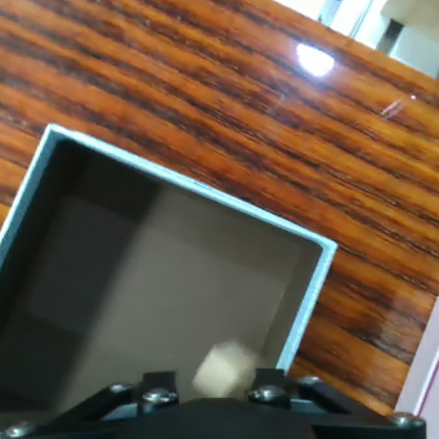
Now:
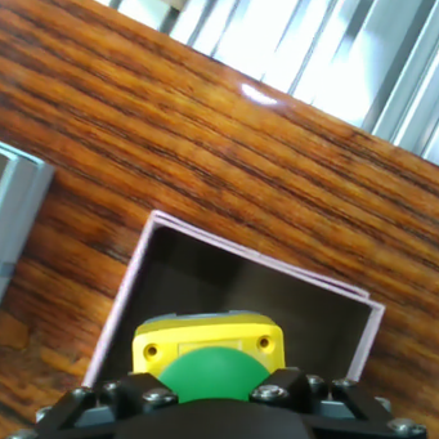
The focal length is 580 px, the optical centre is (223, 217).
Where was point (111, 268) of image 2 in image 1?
[378, 361]
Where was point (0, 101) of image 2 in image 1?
[250, 161]
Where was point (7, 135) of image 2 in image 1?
[258, 202]
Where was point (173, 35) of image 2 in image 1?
out of view
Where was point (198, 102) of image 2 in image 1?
out of view
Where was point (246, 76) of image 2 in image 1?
out of view
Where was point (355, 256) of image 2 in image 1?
out of view
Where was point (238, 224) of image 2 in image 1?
out of view
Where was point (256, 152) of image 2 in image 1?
out of view
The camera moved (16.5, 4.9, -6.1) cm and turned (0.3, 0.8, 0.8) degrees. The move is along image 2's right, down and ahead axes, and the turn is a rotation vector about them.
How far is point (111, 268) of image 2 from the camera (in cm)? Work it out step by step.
Same point in image 1: (378, 361)
Lens distortion: small
Without the rotation = (378, 361) rotated by (-0.3, -0.8, -0.8) degrees = (372, 362)
Parallax in x = 372 − 111 = 261 px
Pixels from centre = 372 − 223 = 149 px
Depth = (focal length × move right − pixels from centre × move ahead) / parallax = (580 × 16.5 − 149 × (-6.1)) / 261 = (9570 − (-908.9)) / 261 = 10478.9 / 261 = 40.1 cm
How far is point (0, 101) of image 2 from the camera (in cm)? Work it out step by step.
Same point in image 1: (250, 161)
Lens distortion: small
Without the rotation = (250, 161) rotated by (-0.3, -0.8, -0.8) degrees = (241, 164)
Parallax in x = 241 − 0 = 241 px
Pixels from centre = 241 − 223 = 18 px
Depth = (focal length × move right − pixels from centre × move ahead) / parallax = (580 × 16.5 − 18 × (-6.1)) / 241 = (9570 − (-109.8)) / 241 = 9679.8 / 241 = 40.2 cm
